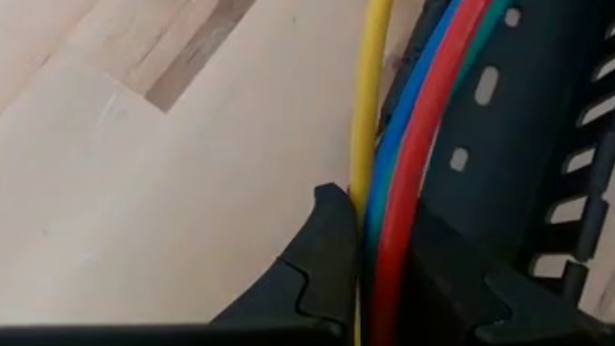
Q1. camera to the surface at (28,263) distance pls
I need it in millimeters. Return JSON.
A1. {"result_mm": 160}

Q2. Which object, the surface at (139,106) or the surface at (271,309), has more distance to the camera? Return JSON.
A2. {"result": "surface at (139,106)"}

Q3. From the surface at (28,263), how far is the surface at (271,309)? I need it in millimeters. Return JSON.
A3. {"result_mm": 125}

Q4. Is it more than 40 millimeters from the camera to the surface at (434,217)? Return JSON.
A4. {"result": true}

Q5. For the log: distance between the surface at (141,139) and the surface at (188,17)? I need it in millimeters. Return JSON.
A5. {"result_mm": 42}

